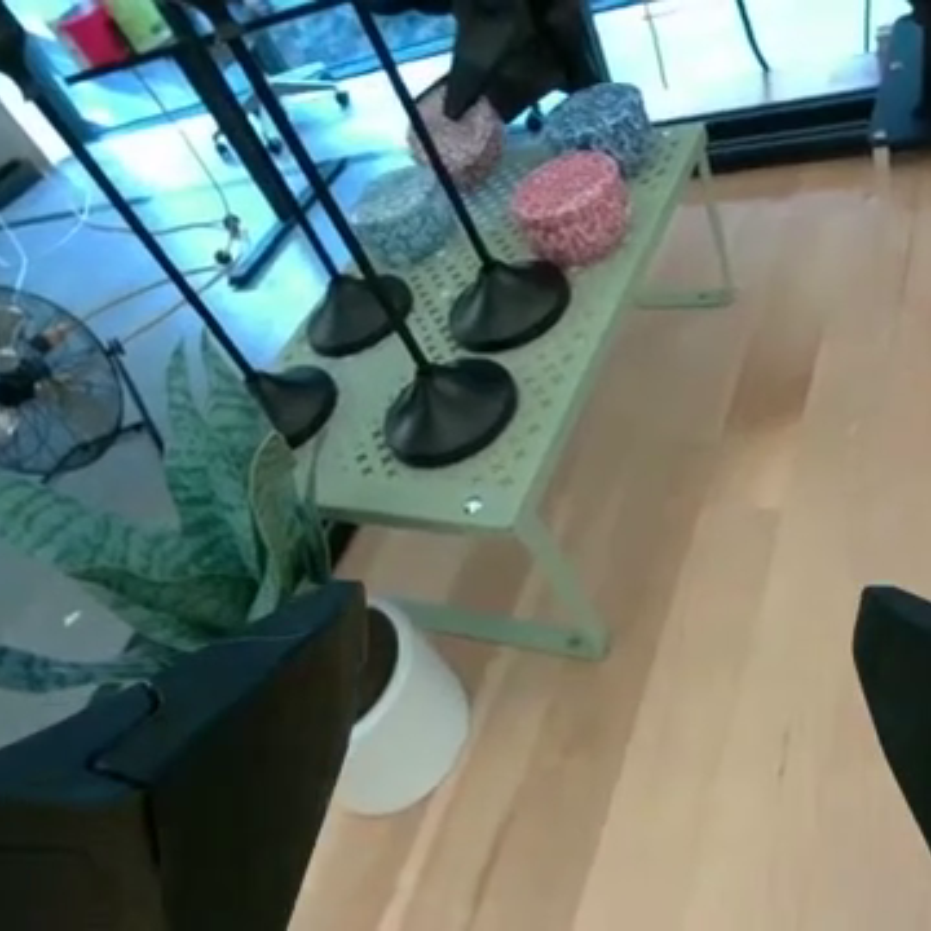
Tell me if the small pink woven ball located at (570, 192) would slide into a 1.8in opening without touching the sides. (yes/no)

No.

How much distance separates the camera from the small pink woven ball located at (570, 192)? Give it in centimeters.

44.3cm.

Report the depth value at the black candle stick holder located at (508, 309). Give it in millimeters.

441mm.

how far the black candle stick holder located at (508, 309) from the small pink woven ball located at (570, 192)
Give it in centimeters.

7.0cm.

